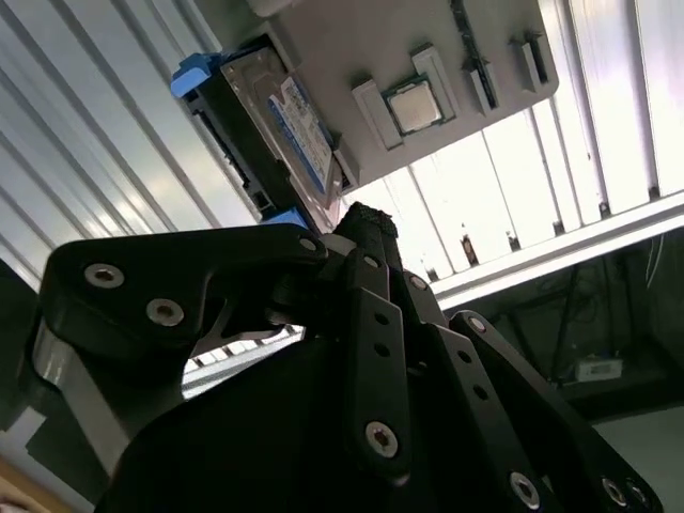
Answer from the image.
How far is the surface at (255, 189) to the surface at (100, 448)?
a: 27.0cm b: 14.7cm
b
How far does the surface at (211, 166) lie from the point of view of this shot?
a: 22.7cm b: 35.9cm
b
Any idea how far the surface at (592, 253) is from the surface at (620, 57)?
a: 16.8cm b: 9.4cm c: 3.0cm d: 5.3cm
a
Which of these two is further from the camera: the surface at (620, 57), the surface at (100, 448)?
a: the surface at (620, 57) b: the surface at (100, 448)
a
